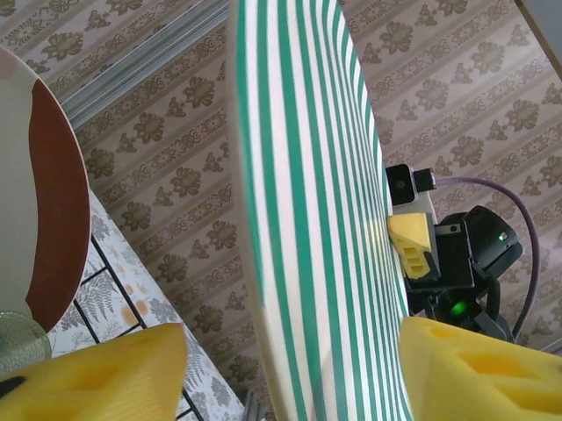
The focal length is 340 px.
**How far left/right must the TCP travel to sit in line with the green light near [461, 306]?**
Right: 196 mm.

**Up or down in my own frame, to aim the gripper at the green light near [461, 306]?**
Down.

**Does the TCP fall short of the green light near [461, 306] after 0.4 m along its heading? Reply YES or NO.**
NO.

